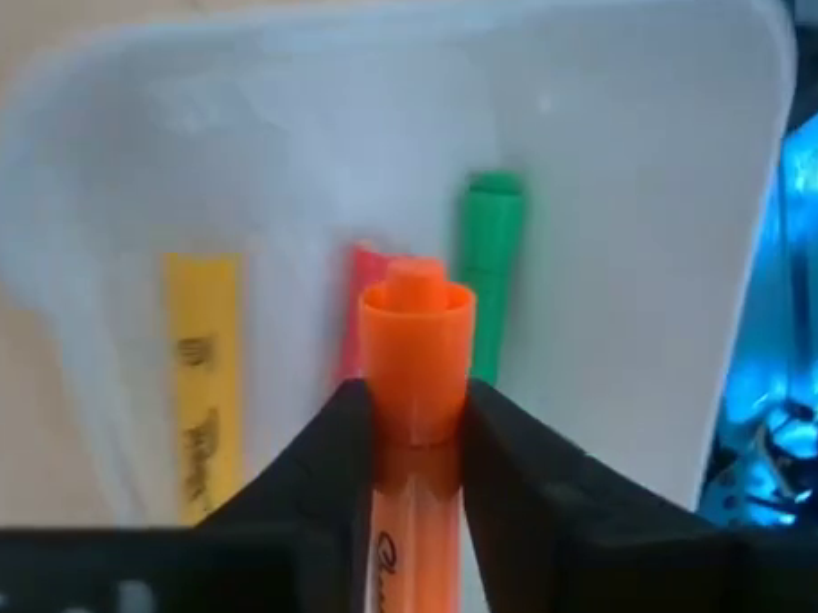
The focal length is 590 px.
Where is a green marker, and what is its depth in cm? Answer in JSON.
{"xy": [496, 264], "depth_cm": 16.9}
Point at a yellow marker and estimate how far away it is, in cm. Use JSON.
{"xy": [201, 382], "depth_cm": 15.4}
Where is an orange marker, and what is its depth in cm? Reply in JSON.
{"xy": [415, 353], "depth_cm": 9.0}
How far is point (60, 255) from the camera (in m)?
0.141
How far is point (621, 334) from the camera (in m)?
0.153
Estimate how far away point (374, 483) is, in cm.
9.8
